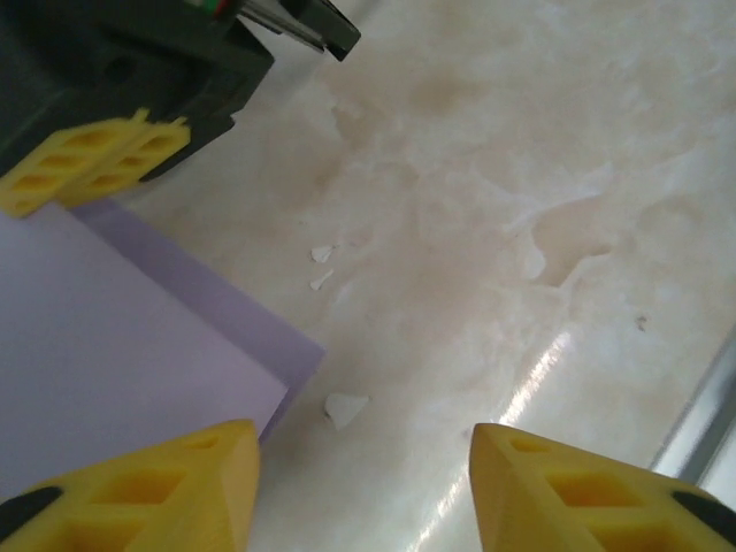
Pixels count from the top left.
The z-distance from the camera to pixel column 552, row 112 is 191 millimeters.
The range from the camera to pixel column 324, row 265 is 171 millimeters.
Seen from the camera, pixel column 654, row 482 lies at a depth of 67 millimeters.
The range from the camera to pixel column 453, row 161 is 183 millimeters.
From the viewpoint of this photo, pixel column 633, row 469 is 72 millimeters away.
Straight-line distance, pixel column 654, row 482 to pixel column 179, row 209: 163 millimeters.
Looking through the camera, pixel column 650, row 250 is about 183 millimeters away.
